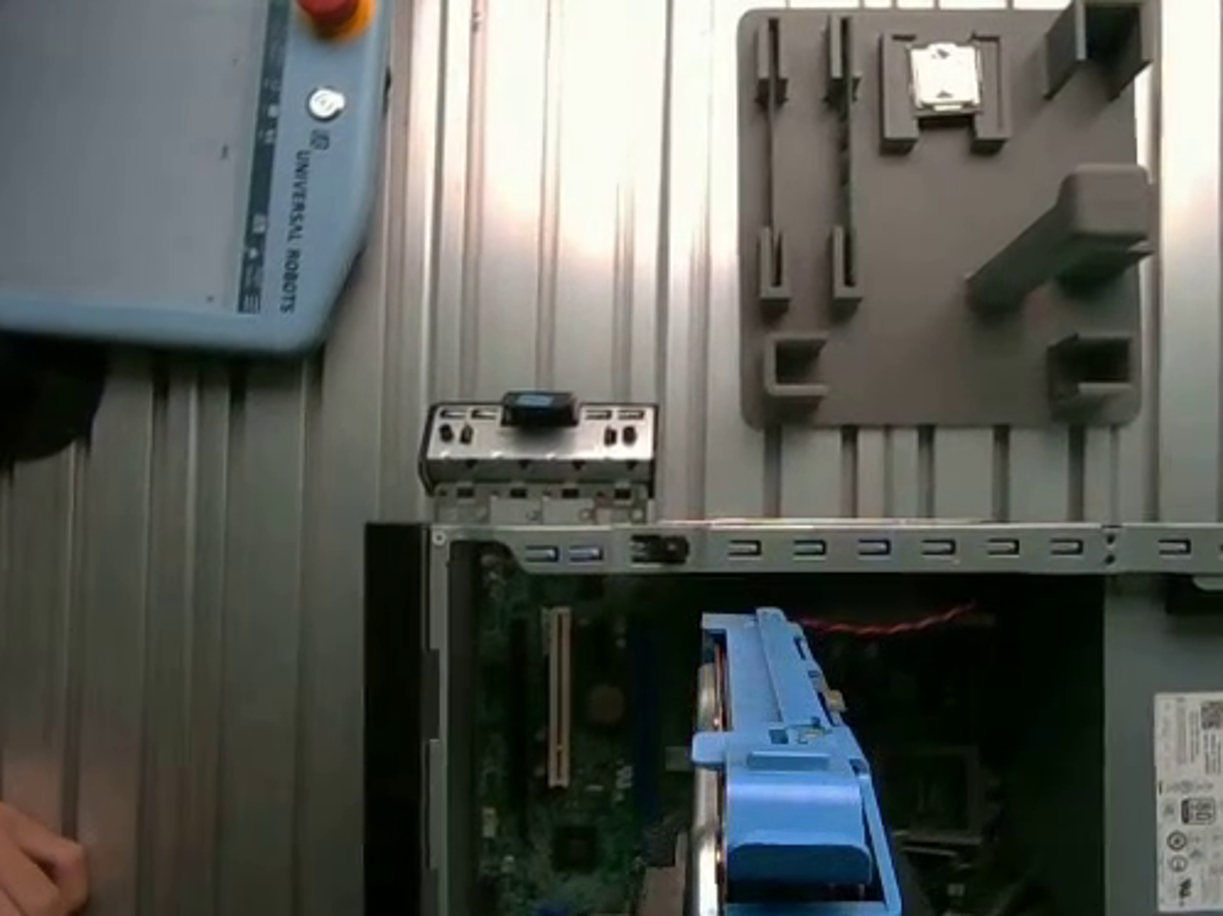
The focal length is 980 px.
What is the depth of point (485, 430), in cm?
37.3
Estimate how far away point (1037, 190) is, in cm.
50.3
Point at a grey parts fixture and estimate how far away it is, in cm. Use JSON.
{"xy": [951, 197], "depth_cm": 50.1}
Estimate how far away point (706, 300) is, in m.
0.506
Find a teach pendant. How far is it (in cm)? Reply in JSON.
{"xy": [138, 121], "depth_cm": 47.5}
